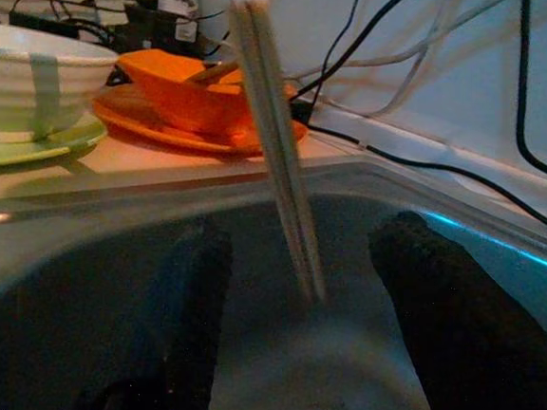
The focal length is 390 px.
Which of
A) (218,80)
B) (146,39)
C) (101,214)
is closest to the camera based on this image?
(101,214)

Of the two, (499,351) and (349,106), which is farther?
(349,106)

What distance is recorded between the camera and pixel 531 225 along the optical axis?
13.14 inches

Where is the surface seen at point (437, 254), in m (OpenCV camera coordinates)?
(0.034, 0.010, 0.079)

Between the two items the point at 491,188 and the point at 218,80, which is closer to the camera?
the point at 218,80

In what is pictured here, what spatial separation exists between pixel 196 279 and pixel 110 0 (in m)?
0.724

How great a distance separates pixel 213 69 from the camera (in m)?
0.294

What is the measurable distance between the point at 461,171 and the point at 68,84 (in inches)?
14.40

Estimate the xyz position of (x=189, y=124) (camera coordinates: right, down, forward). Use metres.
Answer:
(-0.083, -0.079, 0.378)

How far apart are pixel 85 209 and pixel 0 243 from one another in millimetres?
47

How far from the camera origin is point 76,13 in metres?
0.702

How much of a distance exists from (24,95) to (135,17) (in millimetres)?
483

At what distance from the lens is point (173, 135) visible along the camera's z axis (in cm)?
37.0

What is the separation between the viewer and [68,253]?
19.7cm

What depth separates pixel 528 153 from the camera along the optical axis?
0.301 metres

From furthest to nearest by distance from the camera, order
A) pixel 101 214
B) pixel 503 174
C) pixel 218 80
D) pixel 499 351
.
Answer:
pixel 503 174 > pixel 218 80 > pixel 101 214 > pixel 499 351

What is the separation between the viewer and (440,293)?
7.3 cm

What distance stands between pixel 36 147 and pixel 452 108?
1.263ft

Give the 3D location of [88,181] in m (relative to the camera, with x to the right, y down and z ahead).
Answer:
(-0.120, -0.015, 0.250)

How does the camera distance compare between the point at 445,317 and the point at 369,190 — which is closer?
the point at 445,317

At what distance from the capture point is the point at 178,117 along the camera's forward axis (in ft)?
1.217

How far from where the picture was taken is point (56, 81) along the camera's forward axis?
0.242m

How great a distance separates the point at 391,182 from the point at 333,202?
0.078m
